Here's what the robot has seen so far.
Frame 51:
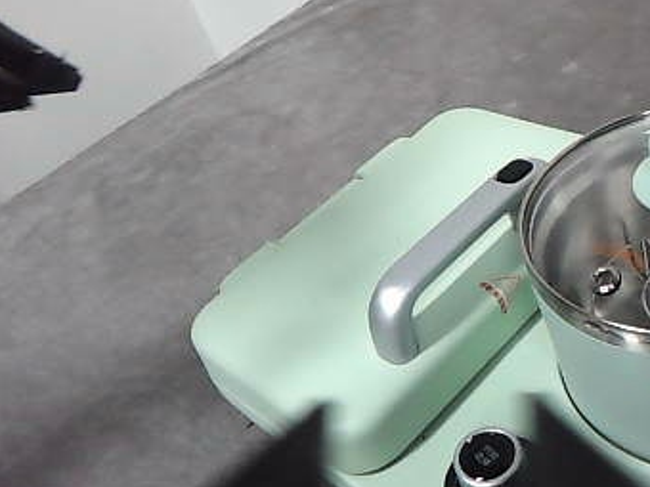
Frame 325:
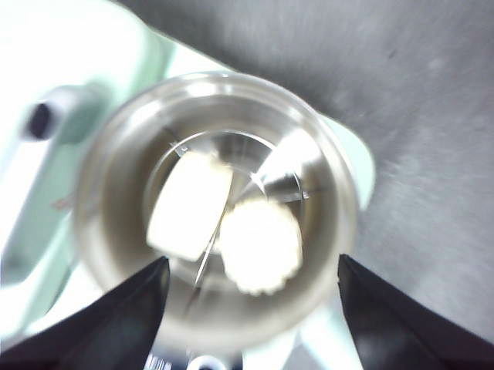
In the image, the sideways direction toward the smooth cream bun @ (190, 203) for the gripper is left.
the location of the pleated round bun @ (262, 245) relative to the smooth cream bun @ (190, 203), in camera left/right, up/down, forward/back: 41 mm to the right, 25 mm down and 5 mm forward
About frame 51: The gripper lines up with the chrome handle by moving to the left.
